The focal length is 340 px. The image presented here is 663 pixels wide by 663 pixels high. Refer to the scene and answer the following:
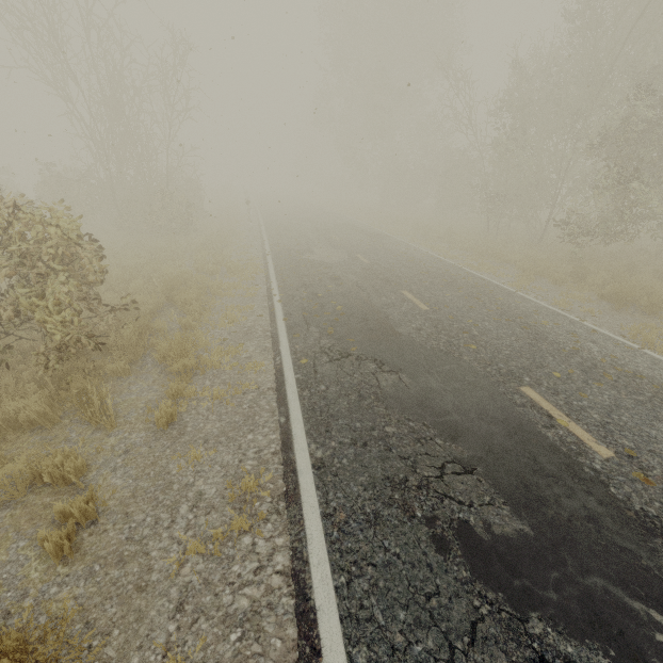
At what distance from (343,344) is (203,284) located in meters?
5.66

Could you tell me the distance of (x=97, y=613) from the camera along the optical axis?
282 centimetres

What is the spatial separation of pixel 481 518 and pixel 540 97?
19.6 meters

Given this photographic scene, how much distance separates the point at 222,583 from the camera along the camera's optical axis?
9.98ft

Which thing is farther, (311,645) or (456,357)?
(456,357)

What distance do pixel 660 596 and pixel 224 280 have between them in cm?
1143

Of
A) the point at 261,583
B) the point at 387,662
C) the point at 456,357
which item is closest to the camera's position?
the point at 387,662

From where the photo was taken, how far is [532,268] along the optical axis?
42.1 ft

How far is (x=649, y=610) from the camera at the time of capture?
8.81ft

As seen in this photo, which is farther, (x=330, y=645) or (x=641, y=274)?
(x=641, y=274)

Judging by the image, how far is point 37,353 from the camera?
18.3ft

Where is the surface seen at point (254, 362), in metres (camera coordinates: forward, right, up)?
(6.37, -1.44, -0.59)

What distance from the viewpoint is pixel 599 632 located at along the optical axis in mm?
2557

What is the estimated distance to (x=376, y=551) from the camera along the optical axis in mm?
3135

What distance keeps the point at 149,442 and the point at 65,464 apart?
924 millimetres

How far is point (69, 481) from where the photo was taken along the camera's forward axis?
396cm

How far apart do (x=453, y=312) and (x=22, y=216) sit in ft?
28.2

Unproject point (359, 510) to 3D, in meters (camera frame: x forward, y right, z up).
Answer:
(3.52, 0.29, -1.84)

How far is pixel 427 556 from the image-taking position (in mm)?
3077

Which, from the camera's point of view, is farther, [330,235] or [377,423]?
[330,235]

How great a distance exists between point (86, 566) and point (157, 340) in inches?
177

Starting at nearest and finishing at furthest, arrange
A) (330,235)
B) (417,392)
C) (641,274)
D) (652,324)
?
(417,392)
(652,324)
(641,274)
(330,235)

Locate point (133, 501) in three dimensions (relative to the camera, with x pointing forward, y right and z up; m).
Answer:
(3.78, -2.19, -1.89)
